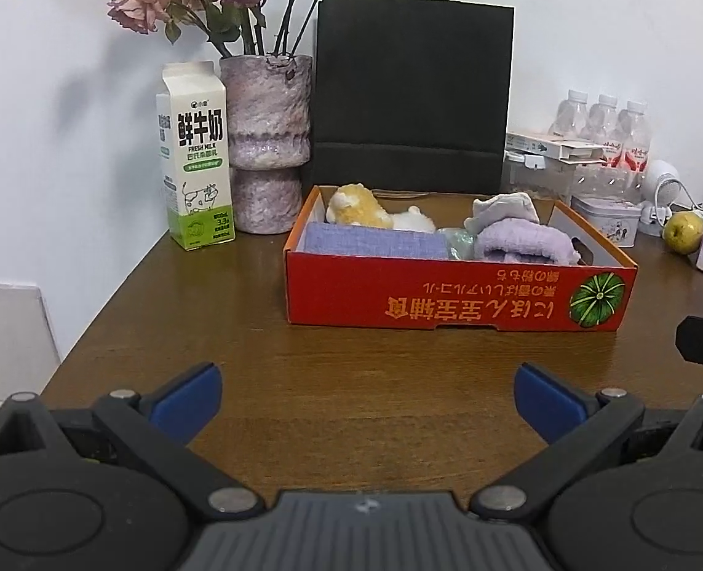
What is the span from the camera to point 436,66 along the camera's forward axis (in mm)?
520

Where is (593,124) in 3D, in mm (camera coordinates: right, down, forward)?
(401, -262, 651)

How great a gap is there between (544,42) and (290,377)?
0.62 m

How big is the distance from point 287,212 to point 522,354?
1.193ft

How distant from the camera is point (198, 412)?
124 millimetres

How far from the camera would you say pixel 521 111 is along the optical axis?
65.2 centimetres

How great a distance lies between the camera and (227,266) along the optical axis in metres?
0.51

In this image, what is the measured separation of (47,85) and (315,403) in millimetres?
694

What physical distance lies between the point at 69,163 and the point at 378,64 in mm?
536

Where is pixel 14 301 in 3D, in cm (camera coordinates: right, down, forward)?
(-68.7, 4.6, 75.2)

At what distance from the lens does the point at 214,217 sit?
0.56 m

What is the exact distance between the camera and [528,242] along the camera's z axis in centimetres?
39.6

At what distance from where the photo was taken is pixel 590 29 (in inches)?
23.12

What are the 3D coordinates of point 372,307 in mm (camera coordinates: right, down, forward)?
(18, 19, 392)

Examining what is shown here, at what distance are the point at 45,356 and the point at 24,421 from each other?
0.94 m

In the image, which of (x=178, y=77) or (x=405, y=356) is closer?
(x=405, y=356)

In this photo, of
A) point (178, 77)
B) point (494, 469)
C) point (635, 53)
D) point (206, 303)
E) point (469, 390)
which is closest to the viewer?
point (494, 469)

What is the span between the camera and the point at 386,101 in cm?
54.1

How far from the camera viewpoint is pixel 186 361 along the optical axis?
35.1 cm

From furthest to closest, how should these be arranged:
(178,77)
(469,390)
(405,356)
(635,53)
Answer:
1. (635,53)
2. (178,77)
3. (405,356)
4. (469,390)

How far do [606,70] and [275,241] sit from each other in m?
0.60

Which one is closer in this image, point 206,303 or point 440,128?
point 206,303
